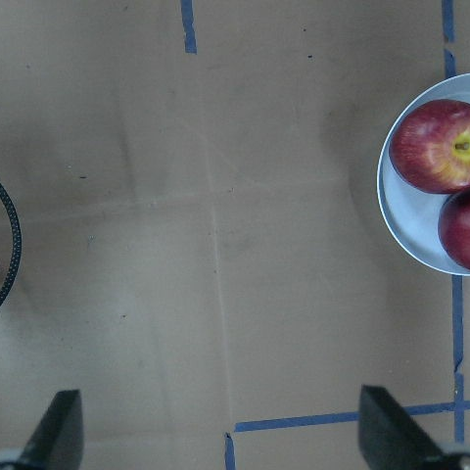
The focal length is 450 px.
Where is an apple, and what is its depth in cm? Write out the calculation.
Location: (442, 149)
Opposite edges: (442, 99), (442, 193)
Apparent span = 193 − 99 = 94 px
True span ≈ 7.6 cm
Depth = focal length × true span ÷ apparent span = 450 × 7.6 ÷ 94 = 36.4 cm
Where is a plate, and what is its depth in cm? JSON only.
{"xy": [411, 210], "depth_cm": 42.9}
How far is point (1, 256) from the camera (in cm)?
44.4
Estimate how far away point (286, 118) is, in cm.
42.5
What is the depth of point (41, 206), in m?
0.438
